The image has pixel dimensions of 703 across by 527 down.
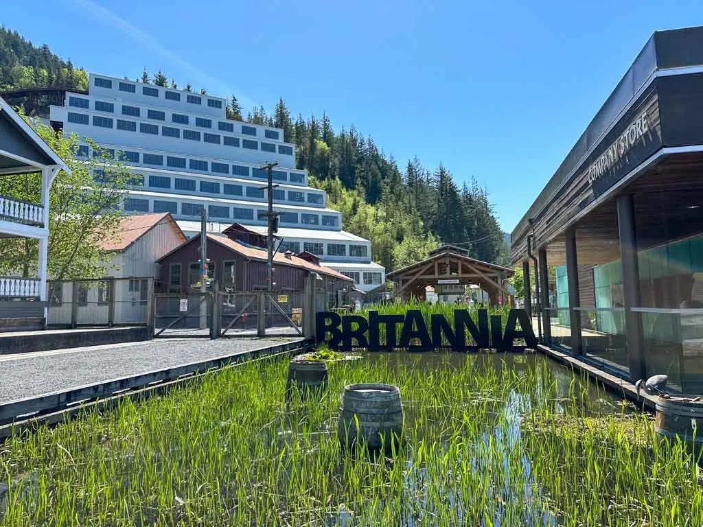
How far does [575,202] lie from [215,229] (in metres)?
42.8

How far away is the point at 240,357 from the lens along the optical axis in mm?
10391

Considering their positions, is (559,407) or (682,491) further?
(559,407)

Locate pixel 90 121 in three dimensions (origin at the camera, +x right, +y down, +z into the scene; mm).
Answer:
(-34420, -18820, 62938)

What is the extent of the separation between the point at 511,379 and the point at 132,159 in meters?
61.0

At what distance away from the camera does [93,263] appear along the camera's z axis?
74.9ft

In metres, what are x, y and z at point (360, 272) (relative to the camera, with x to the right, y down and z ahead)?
(0.98, 0.98, 50.25)

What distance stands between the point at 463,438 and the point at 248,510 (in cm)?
198

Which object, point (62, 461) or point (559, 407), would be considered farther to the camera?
point (559, 407)

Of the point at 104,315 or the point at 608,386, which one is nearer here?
the point at 608,386

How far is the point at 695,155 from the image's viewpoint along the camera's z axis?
541 cm

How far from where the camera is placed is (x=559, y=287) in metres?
23.4

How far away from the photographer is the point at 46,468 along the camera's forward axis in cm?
423

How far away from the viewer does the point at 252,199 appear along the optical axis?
61969mm

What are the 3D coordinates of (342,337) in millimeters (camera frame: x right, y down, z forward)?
(-276, 2376, 15336)

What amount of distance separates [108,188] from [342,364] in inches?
697

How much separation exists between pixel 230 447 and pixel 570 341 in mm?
9555

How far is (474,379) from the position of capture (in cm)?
799

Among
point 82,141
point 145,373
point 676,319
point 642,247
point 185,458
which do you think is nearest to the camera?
point 185,458

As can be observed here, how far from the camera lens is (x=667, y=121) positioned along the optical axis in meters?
5.13

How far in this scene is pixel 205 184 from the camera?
59656 millimetres

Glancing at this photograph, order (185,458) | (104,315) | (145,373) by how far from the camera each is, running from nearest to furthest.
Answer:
(185,458), (145,373), (104,315)

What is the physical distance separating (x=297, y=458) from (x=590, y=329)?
8872mm
